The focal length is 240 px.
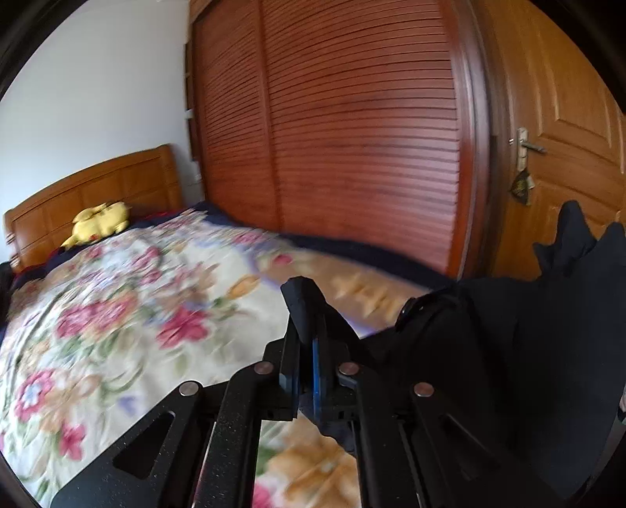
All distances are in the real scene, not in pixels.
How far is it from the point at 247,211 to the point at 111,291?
27.16 inches

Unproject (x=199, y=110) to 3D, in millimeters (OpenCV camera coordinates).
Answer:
(-611, -869, 1076)

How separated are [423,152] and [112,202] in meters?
1.542

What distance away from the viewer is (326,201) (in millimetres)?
719

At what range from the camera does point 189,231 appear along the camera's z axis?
99.4 centimetres

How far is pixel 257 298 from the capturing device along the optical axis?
0.503 m

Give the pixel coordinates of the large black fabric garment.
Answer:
(548, 351)

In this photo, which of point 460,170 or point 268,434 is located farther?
point 460,170

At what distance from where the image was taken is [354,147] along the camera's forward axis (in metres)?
0.574

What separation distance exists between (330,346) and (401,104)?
0.563m

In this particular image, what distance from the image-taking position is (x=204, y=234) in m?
0.856

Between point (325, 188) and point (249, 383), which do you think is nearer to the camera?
point (249, 383)

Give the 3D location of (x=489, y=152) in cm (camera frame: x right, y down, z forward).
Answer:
(37.5, -22.7, 35.1)

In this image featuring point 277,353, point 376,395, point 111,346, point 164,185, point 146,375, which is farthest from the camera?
point 164,185

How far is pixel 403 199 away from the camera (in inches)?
21.38

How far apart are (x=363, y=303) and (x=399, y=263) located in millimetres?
156

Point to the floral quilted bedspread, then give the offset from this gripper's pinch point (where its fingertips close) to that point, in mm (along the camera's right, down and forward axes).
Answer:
[117,312], offset (-525, 104, 376)

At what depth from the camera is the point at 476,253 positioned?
46.9 centimetres

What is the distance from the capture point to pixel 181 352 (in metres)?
0.389
